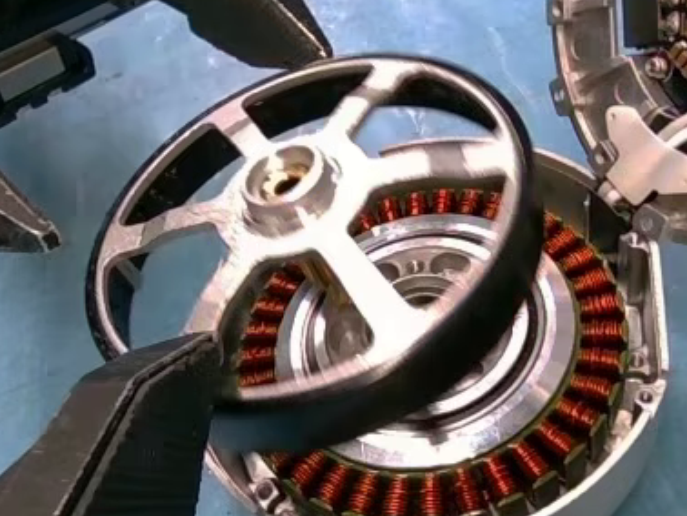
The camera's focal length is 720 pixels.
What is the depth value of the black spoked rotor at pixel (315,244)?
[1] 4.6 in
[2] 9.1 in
1
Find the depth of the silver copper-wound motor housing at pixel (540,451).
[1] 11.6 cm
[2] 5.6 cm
1
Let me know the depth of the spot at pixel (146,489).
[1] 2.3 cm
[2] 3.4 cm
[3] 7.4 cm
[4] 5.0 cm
3
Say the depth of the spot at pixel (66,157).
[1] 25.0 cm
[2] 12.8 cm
1
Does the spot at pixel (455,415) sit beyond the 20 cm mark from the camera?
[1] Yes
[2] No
2
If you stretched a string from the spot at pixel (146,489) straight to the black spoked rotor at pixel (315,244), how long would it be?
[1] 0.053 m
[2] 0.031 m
1
